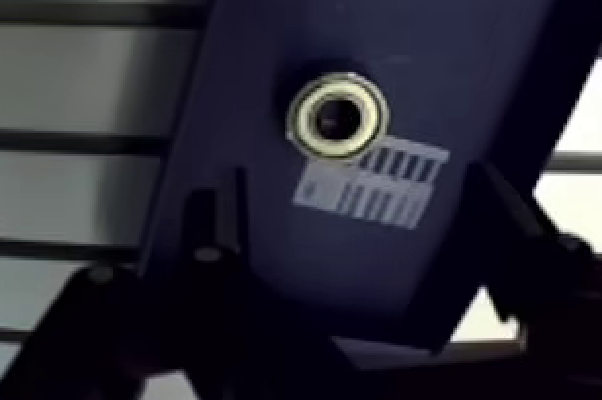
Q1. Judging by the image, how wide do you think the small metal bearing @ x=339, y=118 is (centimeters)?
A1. 3.4

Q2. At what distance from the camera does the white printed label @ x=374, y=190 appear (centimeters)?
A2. 27.4

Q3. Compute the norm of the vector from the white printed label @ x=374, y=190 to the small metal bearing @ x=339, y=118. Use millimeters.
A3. 35

